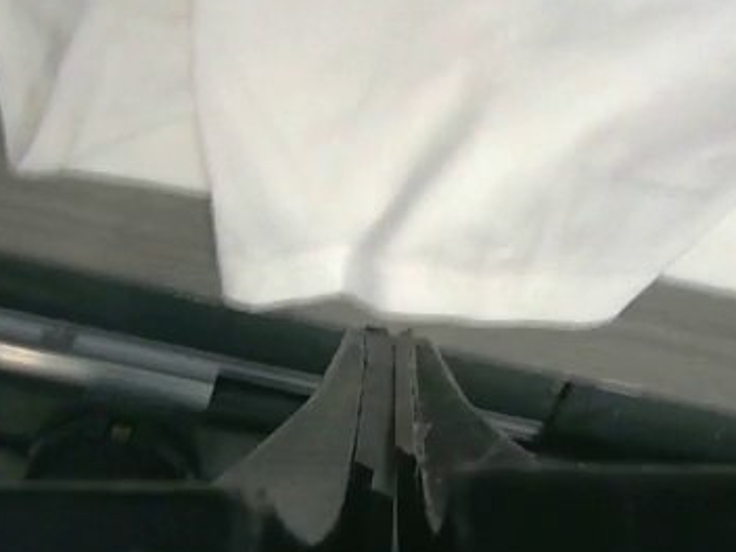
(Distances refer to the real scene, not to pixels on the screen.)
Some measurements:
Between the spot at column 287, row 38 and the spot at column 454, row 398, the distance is 17.5 cm.
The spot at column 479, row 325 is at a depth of 30.8 cm.
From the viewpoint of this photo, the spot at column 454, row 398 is 10.7 cm away.
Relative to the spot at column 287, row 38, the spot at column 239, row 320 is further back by 6.0 cm.
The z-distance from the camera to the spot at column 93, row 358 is 32.0 cm.
